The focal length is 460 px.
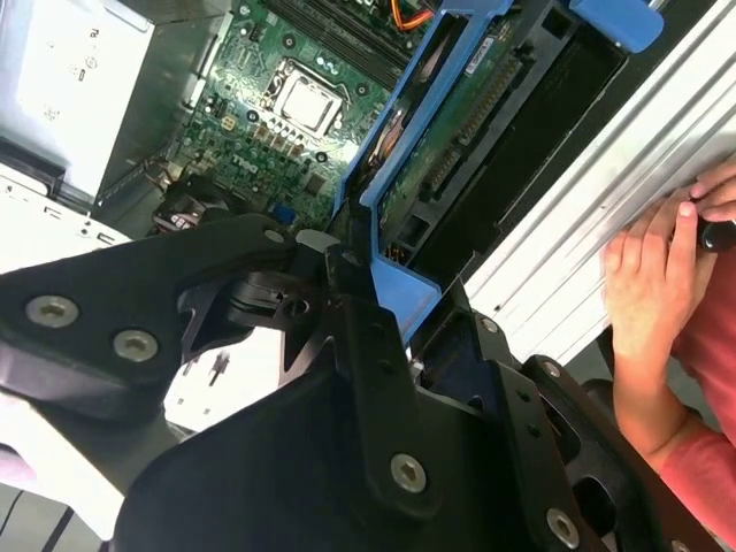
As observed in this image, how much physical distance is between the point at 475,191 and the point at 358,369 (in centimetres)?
6.7

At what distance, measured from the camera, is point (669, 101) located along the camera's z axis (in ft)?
1.433

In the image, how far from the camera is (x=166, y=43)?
298mm

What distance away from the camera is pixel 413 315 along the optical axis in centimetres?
13.3

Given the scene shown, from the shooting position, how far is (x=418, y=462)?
0.069 m

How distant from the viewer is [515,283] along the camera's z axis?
54.9cm

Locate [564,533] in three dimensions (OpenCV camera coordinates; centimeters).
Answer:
(3.1, 4.1, 7.0)

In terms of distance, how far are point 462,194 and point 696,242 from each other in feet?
1.522

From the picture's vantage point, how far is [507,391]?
96mm

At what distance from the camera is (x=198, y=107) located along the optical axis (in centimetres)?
42.7

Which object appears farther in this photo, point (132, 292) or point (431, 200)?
point (431, 200)

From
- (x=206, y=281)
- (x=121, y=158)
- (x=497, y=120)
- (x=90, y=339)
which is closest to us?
(x=90, y=339)

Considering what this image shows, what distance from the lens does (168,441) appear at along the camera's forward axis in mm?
70

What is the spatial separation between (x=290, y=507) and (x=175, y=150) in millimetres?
450

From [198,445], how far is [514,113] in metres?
0.102

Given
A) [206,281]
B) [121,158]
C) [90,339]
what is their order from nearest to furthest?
[90,339] < [206,281] < [121,158]

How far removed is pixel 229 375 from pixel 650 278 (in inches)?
20.83

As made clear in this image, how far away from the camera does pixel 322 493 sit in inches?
2.59

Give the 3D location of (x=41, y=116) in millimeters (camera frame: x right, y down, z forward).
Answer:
(-211, -101, 293)

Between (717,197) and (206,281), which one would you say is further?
(717,197)

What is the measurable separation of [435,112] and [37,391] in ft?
0.403

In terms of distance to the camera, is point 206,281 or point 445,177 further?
point 445,177

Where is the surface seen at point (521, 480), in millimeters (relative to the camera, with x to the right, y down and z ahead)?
(26, 35, 76)
